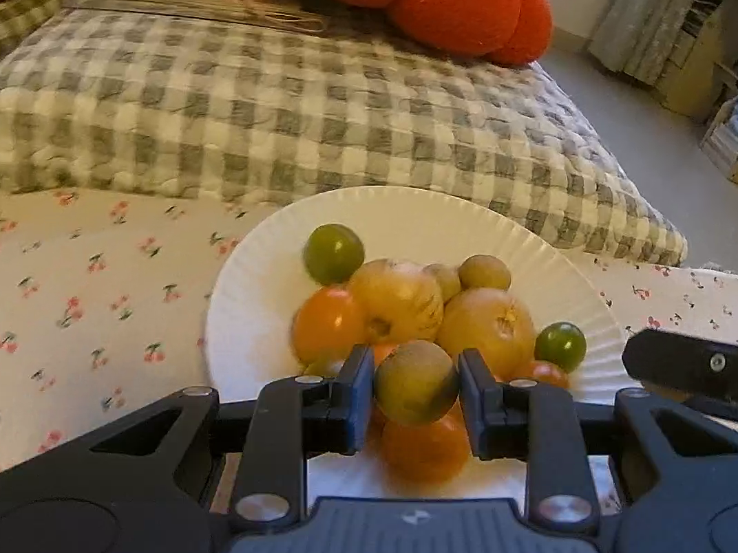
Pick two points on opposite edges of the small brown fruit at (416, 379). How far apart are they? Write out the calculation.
Actual size ≈ 2.4 cm
Edge pixels: (416, 342), (416, 424)
Size in the image = 424 − 342 = 82 px
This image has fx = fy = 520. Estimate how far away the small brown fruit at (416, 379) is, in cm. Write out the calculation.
Distance = focal length × actual size ÷ size in the image = 520 × 2.4 ÷ 82 = 15.2 cm
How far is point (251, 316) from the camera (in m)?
0.222
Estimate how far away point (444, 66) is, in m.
0.416
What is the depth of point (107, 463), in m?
0.063
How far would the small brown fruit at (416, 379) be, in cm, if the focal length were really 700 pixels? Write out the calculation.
Distance = focal length × actual size ÷ size in the image = 700 × 2.4 ÷ 82 = 20.5 cm
